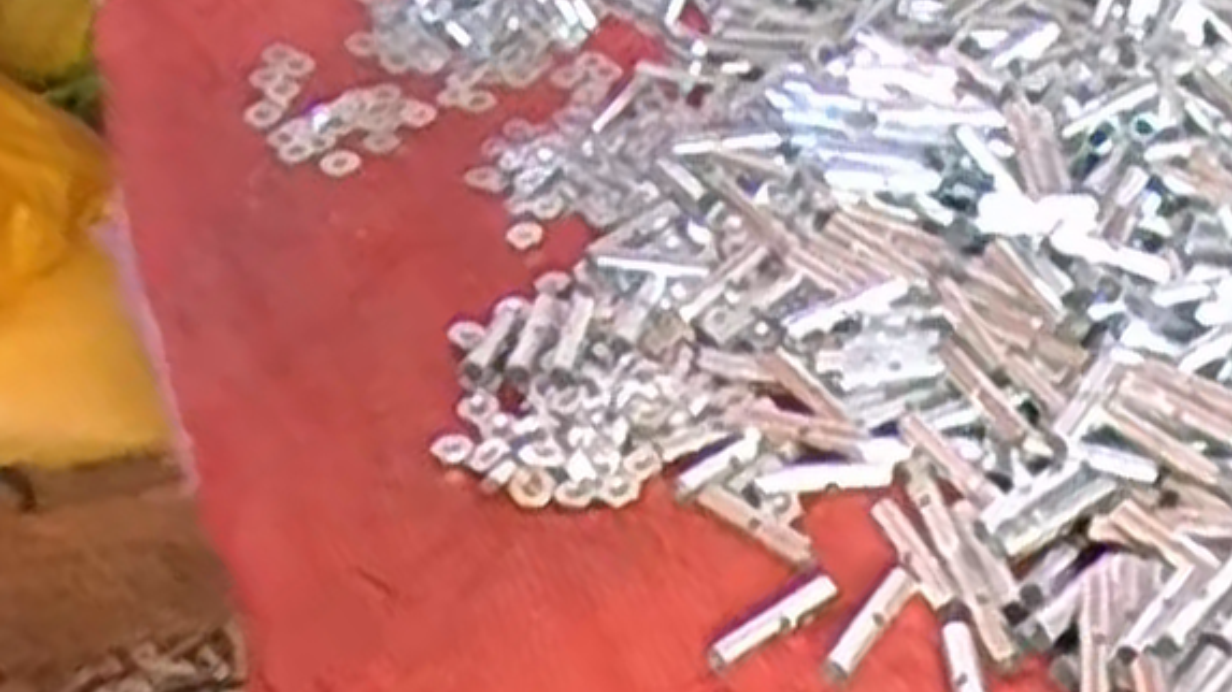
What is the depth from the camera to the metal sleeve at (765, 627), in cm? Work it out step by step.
Opposite edges: (709, 665), (834, 582)
Physical size across the view ≈ 4.4 cm
Size in pixels = √((834 - 709)² + (665 - 582)²) = 150 px
Focal length ≈ 1670 px
Distance = focal length · physical size / size in pixels = 1670 · 4.4 / 150 = 49.0 cm
